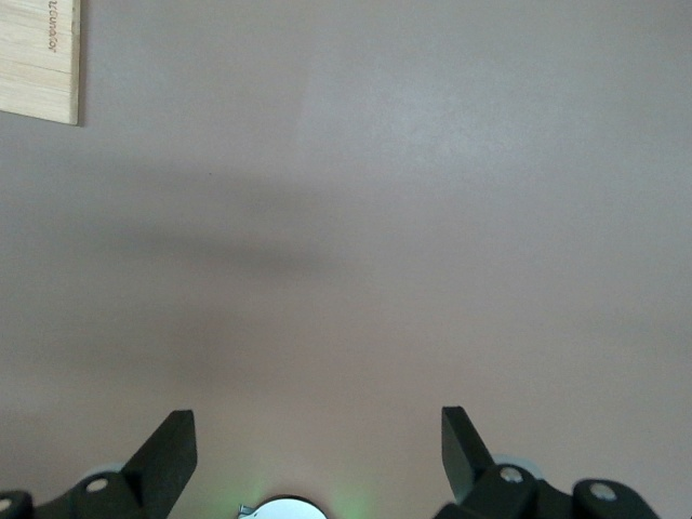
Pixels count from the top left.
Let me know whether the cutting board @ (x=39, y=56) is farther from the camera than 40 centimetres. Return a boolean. true
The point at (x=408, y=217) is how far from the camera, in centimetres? 59.3 centimetres
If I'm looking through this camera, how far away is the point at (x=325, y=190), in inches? 23.1 inches
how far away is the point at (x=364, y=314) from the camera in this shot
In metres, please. 0.631 metres
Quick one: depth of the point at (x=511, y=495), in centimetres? 9.7 centimetres
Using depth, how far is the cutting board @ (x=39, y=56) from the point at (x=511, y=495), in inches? 27.3 inches
